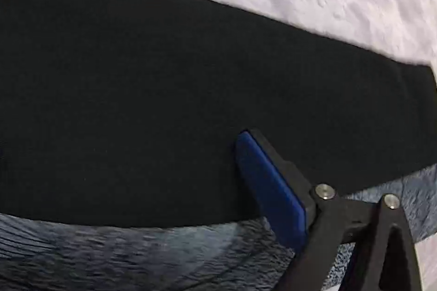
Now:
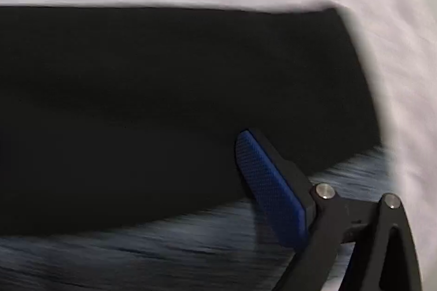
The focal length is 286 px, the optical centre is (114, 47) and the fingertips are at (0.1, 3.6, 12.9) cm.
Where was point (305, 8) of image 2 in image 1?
[416, 62]
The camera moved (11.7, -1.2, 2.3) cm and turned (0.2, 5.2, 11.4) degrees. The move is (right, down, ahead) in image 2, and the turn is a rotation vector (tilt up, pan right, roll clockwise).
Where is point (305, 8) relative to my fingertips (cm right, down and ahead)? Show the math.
Match in image 1: (416, 62)
Lens distortion: too large to triangulate
Depth ≈ 15.3 cm
Right of the camera ≈ 12.3 cm
Down from the camera ≈ -2.5 cm
Offset = (right, down, depth) − fingertips = (12.3, -2.5, 15.3) − (0.1, 3.6, 12.9) = (12.2, -6.1, 2.4) cm
Would the fingertips close on that exact spot? no
